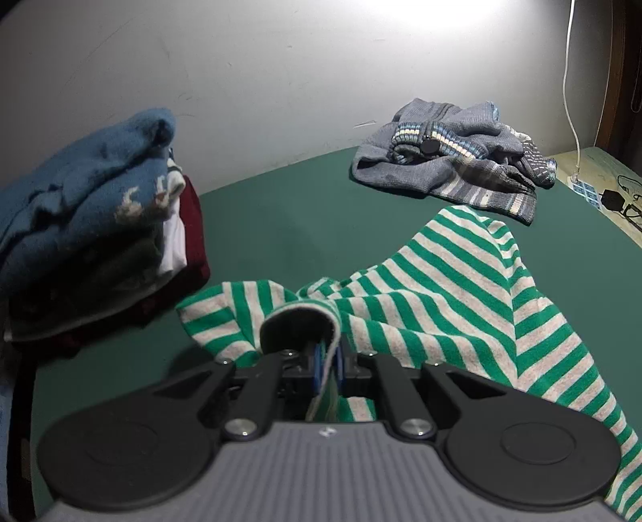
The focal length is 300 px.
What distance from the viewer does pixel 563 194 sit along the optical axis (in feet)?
1.095

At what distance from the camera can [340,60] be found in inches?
14.59

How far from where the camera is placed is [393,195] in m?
0.351

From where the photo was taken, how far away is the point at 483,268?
0.215 m

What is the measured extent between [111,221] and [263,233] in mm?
173

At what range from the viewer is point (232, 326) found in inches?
7.35

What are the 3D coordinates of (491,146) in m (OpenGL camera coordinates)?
(0.230, 0.171, -0.357)

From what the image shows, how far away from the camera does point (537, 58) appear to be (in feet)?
1.543

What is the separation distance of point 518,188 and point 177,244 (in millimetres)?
401

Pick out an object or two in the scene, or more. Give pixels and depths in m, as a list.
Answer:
- green-and-white striped shirt [461, 304]: 0.203 m
- crumpled grey-blue sweater [453, 160]: 0.347 m
- green table [280, 209]: 0.356 m

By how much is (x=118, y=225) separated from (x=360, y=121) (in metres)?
0.400

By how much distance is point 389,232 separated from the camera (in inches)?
11.97

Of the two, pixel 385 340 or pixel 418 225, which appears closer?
pixel 385 340

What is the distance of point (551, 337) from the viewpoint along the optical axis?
0.169 m

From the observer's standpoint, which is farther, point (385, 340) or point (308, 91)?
point (308, 91)

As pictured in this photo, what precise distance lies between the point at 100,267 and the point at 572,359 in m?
0.372

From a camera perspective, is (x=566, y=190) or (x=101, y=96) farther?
(x=566, y=190)

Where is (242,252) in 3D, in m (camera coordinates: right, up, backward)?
(-0.093, 0.015, -0.306)
